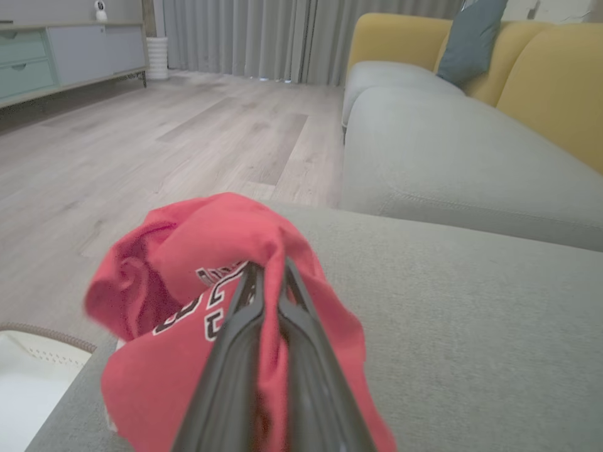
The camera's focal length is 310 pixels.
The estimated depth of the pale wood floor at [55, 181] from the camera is 111.5 cm.
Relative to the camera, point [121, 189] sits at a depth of 112.6 cm.
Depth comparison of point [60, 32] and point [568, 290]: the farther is point [60, 32].
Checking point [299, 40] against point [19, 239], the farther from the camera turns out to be point [299, 40].
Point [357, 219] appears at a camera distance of 41.1 cm.
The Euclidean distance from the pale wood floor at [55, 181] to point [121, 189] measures 28.1 cm.
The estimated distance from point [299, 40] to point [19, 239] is 325.7 cm.
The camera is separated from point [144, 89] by 254.7 cm.
